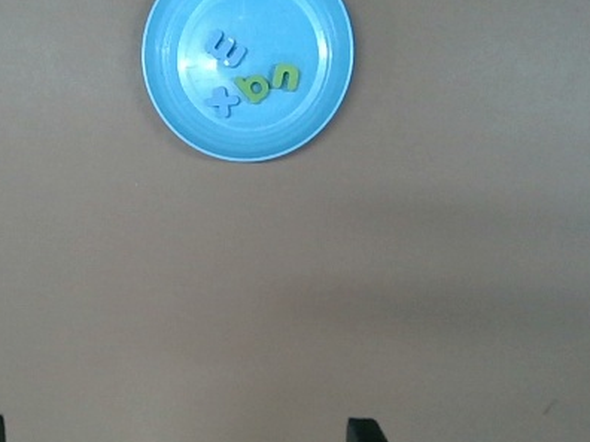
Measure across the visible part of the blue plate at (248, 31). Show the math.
Real span ≈ 19.8 cm
Edges: (142, 52), (352, 52)
Span in the image = 352 − 142 = 210 px
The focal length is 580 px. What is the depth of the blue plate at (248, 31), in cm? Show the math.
Depth = focal length × real span / span in the image = 580 × 19.8 / 210 = 54.7 cm
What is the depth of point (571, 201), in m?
0.571
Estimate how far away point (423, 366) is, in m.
0.614
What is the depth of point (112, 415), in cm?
65.2
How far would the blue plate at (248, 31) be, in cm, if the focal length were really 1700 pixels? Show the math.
Depth = focal length × real span / span in the image = 1700 × 19.8 / 210 = 160.3 cm
